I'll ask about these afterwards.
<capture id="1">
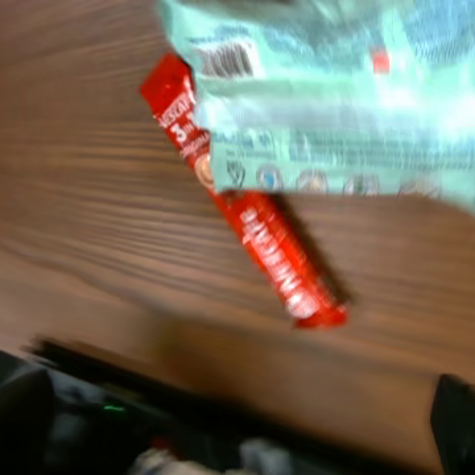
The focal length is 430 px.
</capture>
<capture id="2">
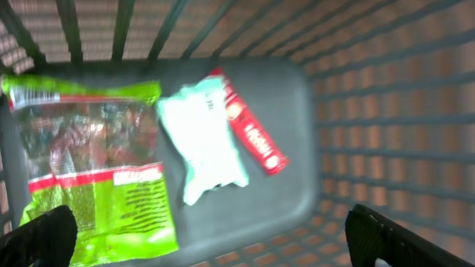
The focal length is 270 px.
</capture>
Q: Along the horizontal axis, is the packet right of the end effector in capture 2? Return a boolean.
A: False
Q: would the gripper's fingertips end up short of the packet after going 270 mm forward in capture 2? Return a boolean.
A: False
